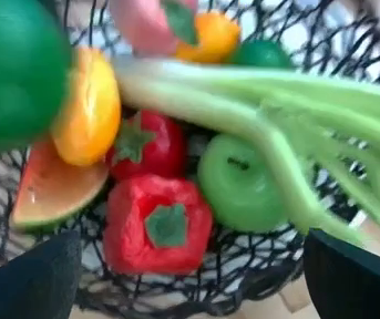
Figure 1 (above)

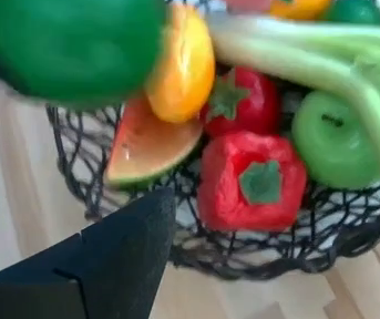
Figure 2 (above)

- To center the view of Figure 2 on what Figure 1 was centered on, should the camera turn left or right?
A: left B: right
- B
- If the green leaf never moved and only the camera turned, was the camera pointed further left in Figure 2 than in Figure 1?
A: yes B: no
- A
